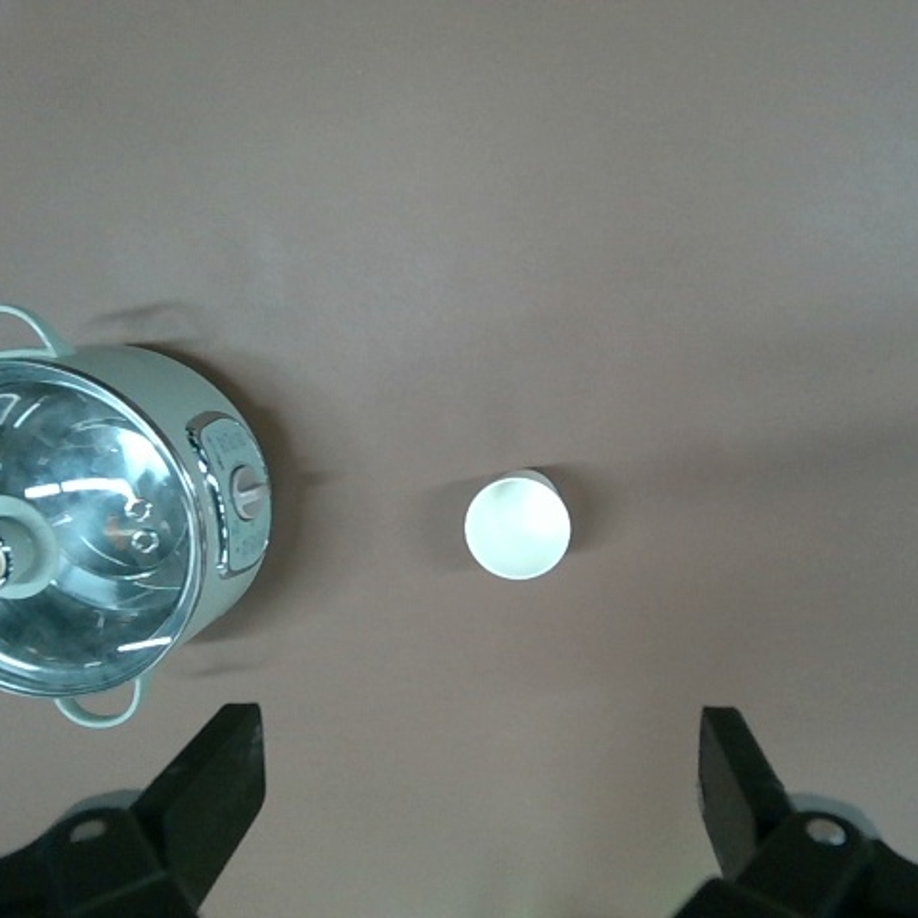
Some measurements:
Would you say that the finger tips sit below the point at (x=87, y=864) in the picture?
no

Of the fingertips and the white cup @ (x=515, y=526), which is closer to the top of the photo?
the white cup @ (x=515, y=526)

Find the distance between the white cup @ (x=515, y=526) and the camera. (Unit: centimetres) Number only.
55.3

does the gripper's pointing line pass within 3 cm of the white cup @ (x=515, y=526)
yes

